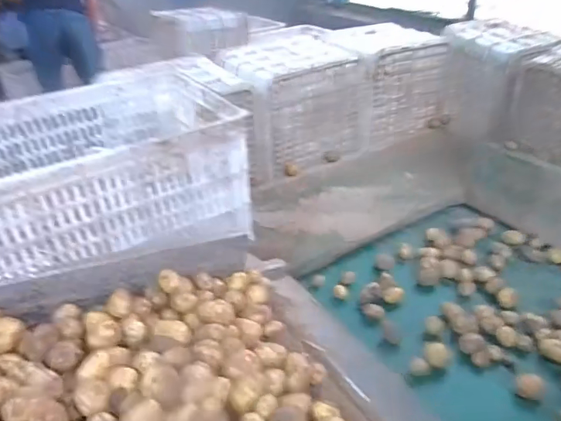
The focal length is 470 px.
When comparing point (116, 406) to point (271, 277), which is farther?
point (271, 277)

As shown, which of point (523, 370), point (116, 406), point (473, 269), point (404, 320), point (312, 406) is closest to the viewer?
point (116, 406)

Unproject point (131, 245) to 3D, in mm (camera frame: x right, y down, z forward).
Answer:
(-256, 61, 813)

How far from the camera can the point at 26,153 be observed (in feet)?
3.133

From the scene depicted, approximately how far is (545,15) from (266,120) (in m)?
1.432

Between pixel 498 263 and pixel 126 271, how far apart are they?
875mm

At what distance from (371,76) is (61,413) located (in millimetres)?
1182

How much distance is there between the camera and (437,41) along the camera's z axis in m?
1.466

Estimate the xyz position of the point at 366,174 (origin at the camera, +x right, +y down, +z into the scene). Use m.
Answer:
(0.265, -0.111, 1.453)

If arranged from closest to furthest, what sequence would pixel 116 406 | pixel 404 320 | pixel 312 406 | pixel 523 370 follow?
pixel 116 406
pixel 312 406
pixel 523 370
pixel 404 320

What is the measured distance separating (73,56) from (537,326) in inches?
96.98

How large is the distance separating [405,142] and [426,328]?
61.4 centimetres

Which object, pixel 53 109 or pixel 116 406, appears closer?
pixel 116 406

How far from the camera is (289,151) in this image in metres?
1.358

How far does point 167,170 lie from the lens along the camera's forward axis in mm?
798

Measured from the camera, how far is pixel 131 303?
29.62 inches

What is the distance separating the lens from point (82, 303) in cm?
74.5

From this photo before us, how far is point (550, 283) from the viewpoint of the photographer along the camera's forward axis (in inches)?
42.09

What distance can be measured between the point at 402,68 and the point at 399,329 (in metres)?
0.811

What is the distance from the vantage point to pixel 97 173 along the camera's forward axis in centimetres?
72.8

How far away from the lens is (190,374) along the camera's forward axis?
1.974 feet

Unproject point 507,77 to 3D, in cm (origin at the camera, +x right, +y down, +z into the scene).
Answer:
(66.9, -39.0, 138.7)
